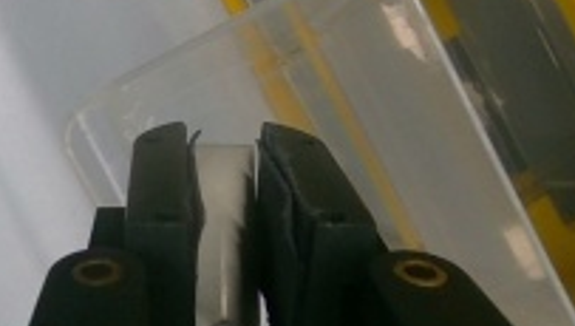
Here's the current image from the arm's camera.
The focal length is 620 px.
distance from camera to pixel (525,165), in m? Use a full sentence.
The camera sees pixel (525,165) at a depth of 0.227 meters.

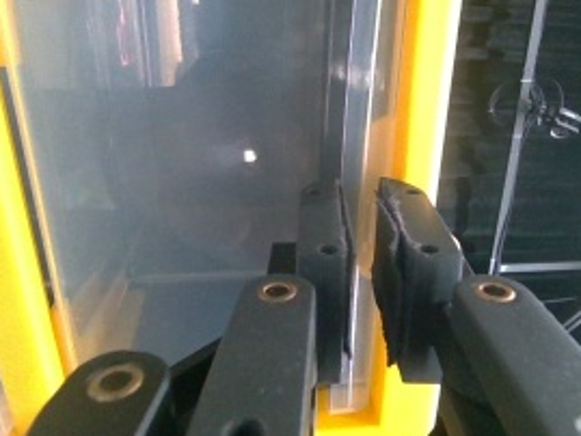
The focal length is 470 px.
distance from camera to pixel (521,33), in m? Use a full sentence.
The camera sees pixel (521,33) at a depth of 1.908 meters.

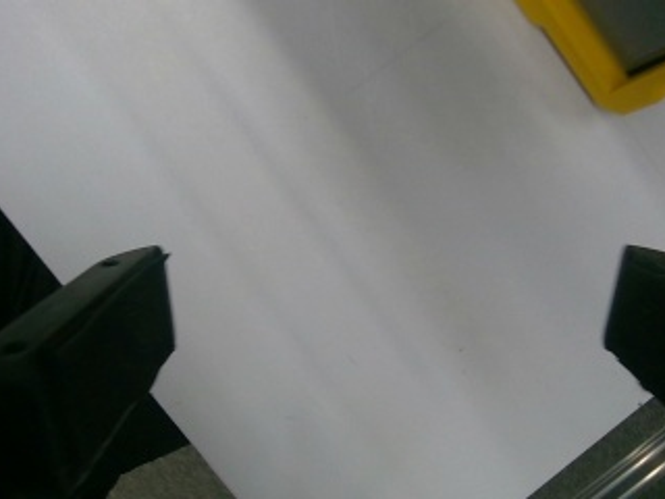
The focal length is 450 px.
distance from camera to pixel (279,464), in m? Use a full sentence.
The camera sees pixel (279,464) at a depth of 0.289 meters.

